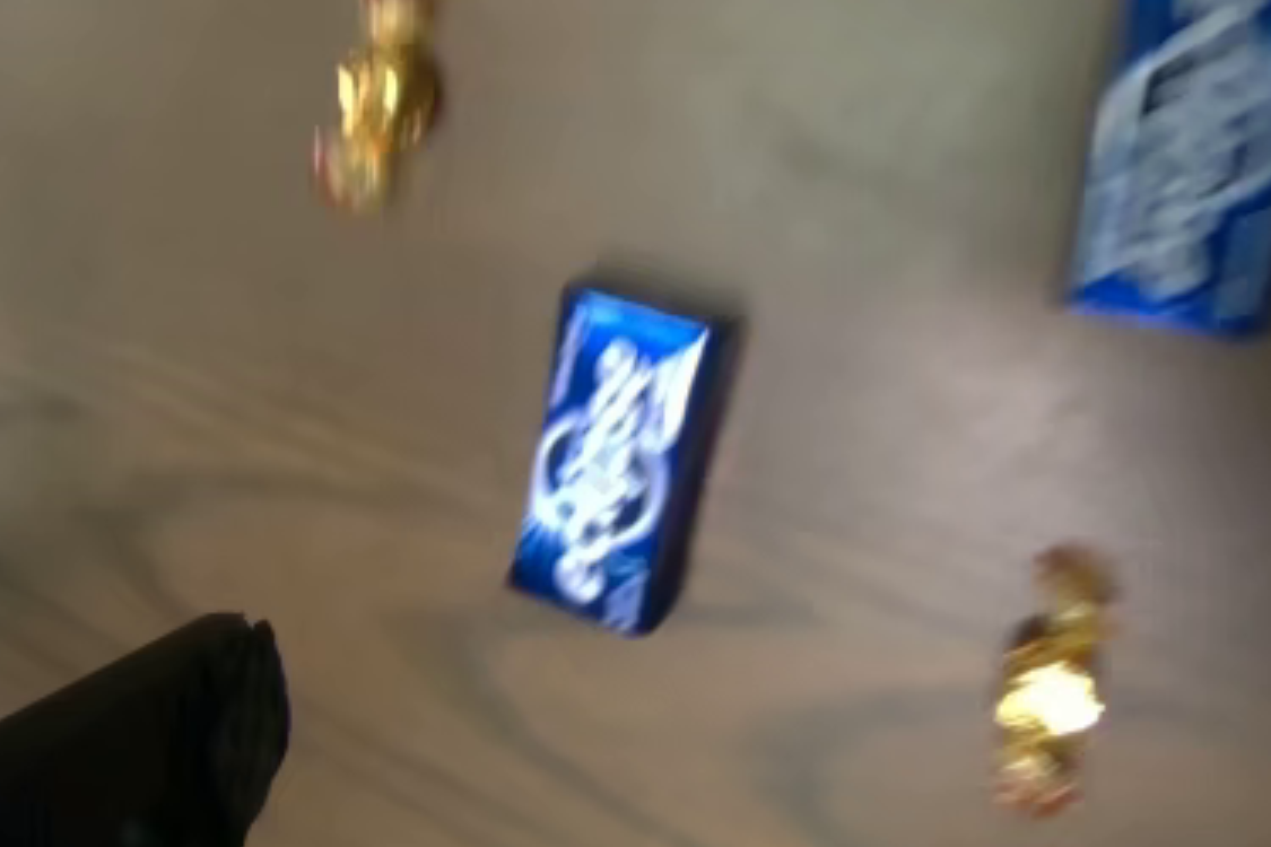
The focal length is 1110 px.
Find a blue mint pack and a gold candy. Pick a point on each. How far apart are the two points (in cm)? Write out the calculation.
Blue mint pack: pixel (645, 357), depth ≈ 24.8 cm
Gold candy: pixel (1052, 709), depth ≈ 24.7 cm
Offset in the image plane ≈ 12.0 cm
Depth offset = 24.8 - 24.7 = 0.1 cm
Distance = sqrt(offset in the image plane^2 + depth offset^2) = sqrt(12.0^2 + 0.1^2) = 12.0 cm
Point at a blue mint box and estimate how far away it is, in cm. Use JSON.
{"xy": [1215, 93], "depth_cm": 20.2}
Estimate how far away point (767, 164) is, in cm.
25.3
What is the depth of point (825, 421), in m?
0.258
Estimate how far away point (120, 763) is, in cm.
7.5
